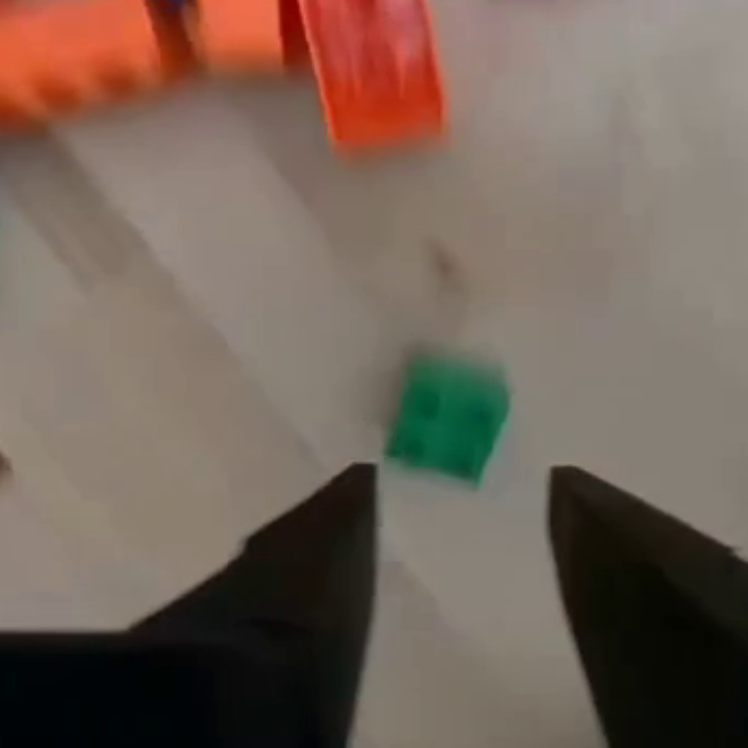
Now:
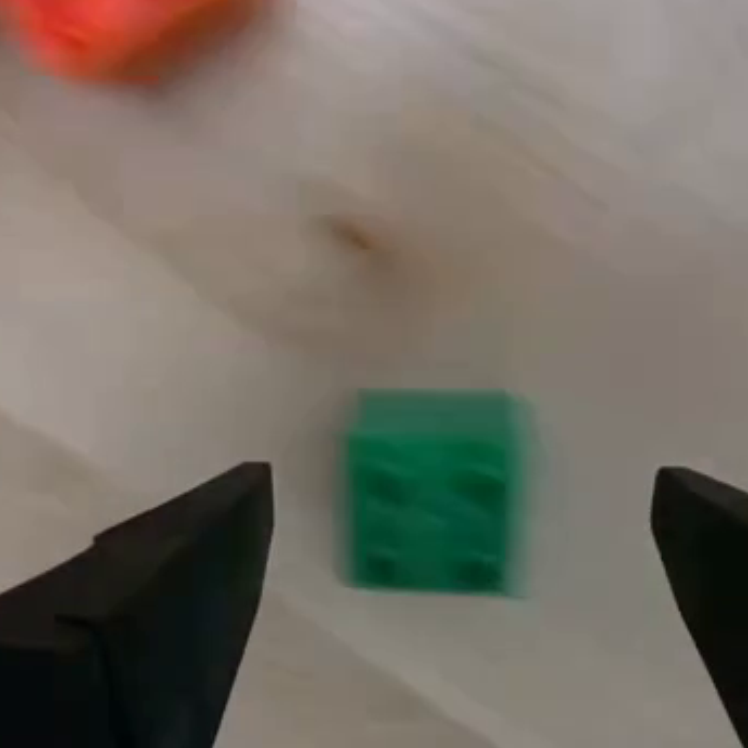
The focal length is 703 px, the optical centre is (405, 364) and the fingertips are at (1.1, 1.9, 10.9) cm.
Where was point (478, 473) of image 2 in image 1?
[485, 405]
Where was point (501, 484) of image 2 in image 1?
[489, 417]
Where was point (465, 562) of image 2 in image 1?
[459, 458]
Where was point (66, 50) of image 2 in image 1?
[336, 142]
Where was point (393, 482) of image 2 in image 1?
[429, 406]
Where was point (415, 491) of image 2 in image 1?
[440, 412]
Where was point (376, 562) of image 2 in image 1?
[413, 447]
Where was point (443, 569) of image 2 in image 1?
[446, 460]
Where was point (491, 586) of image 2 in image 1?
[471, 475]
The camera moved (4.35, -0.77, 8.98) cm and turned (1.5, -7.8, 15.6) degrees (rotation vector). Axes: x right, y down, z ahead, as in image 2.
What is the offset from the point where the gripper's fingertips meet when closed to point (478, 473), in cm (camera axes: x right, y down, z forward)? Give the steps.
Same point in image 1: (485, 405)
Lens distortion: small
Without the rotation = (485, 405) rotated by (-1.5, 7.8, -15.6) degrees = (594, 388)
Disparity in x = 594 − 478 = 116 px
Pixels from centre = 594 − 405 = 189 px
Depth = (focal length × move right − pixels from centre × move ahead) ÷ disparity = (703 × 4.35 − 189 × 8.98) ÷ 116 = (3058.05 − 1697.22) ÷ 116 = 1360.83 ÷ 116 = 11.7 cm
Right of the camera = (x − centre x) × depth ÷ focal length = (478 − 405) × 11.7 ÷ 703 = 1.2 cm
Down from the camera = (y − centre y) × depth ÷ focal length = (473 − 364) × 11.7 ÷ 703 = 1.8 cm
Offset = (right, down, depth) − fingertips = (1.2, 1.8, 11.7) − (1.1, 1.9, 10.9) = (0.1, -0.1, 0.8) cm
Would the fingertips close on that exact spot? maybe
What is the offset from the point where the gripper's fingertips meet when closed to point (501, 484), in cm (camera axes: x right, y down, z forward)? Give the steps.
Same point in image 1: (489, 417)
Lens distortion: small
Without the rotation = (489, 417) rotated by (-1.5, 7.8, -15.6) degrees = (602, 399)
Disparity in x = 602 − 501 = 101 px
Pixels from centre = 602 − 405 = 197 px
Depth = (focal length × move right − pixels from centre × move ahead) ÷ disparity = (703 × 4.35 − 197 × 8.98) ÷ 101 = (3058.05 − 1769.06) ÷ 101 = 1288.99 ÷ 101 = 12.8 cm
Right of the camera = (x − centre x) × depth ÷ focal length = (501 − 405) × 12.8 ÷ 703 = 1.7 cm
Down from the camera = (y − centre y) × depth ÷ focal length = (484 − 364) × 12.8 ÷ 703 = 2.2 cm
Offset = (right, down, depth) − fingertips = (1.7, 2.2, 12.8) − (1.1, 1.9, 10.9) = (0.6, 0.3, 1.9) cm
Would the fingertips close on that exact spot? no
